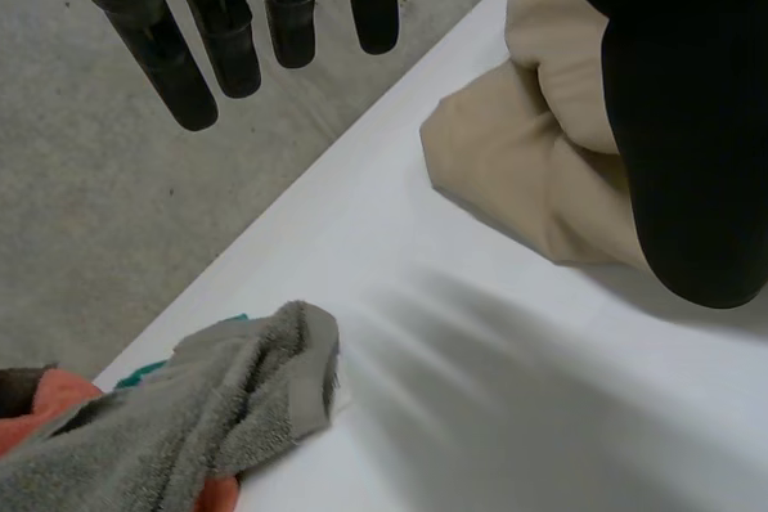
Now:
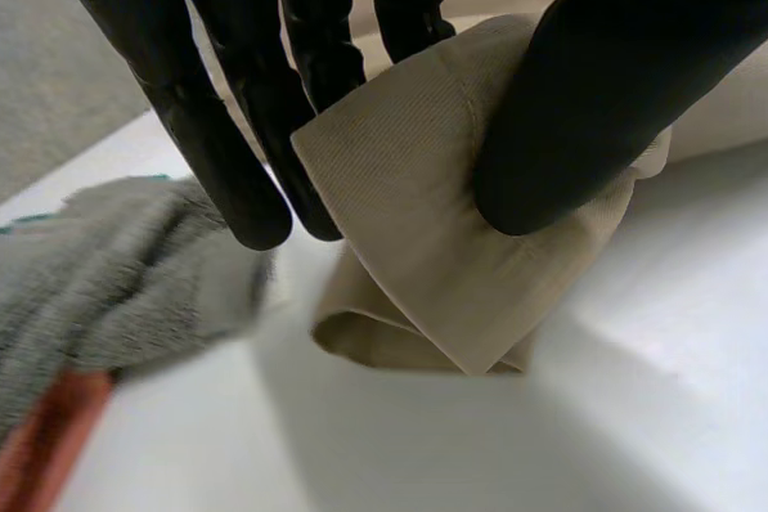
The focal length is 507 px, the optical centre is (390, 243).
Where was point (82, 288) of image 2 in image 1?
[210, 417]
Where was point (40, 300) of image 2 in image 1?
[186, 430]
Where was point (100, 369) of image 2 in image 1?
[231, 474]
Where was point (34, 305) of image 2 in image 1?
[183, 435]
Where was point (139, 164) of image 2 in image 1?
[221, 305]
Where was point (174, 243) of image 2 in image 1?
[265, 372]
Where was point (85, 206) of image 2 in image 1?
[191, 352]
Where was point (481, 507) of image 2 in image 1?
out of view
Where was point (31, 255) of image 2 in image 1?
[172, 400]
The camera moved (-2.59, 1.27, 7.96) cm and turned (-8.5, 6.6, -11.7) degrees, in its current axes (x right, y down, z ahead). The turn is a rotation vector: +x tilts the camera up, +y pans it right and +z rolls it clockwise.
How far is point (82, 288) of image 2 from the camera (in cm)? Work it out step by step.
In image 1: (210, 417)
Lens distortion: small
Without the rotation = (210, 417) rotated by (8.5, -6.6, 11.7) degrees = (124, 297)
Disparity in x = 124 - 82 = 42 px
Pixels from centre = 124 - 390 = -266 px
Depth = (focal length × move right - pixels from centre × move ahead) / disparity = (507 × (-2.59) - (-266) × 7.96) / 42 = (-1313.13 - (-2117.36)) / 42 = 804.23 / 42 = 19.1 cm
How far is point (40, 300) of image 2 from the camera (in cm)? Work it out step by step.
In image 1: (186, 430)
Lens distortion: small
Without the rotation = (186, 430) rotated by (8.5, -6.6, 11.7) degrees = (96, 306)
Disparity in x = 96 - 40 = 56 px
Pixels from centre = 96 - 390 = -294 px
Depth = (focal length × move right - pixels from centre × move ahead) / disparity = (507 × (-2.59) - (-294) × 7.96) / 56 = (-1313.13 - (-2340.24)) / 56 = 1027.11 / 56 = 18.3 cm
